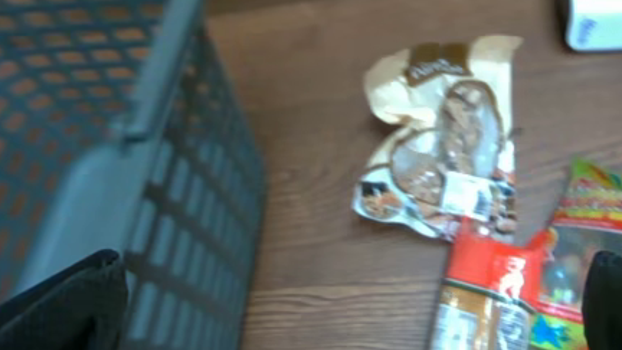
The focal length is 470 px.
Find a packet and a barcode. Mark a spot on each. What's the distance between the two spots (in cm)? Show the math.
Packet: pixel (438, 176), depth ≈ 43.0 cm
Barcode: pixel (454, 331), depth ≈ 35.6 cm
Offset across the image ≈ 10.9 cm
Depth offset = 43.0 − 35.6 = 7.4 cm
Distance = √(offset across the image² + depth offset²) = √(10.9² + 7.4²) = 13.2 cm
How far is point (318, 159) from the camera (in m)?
0.506
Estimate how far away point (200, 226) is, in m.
0.299
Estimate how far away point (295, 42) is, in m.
0.605
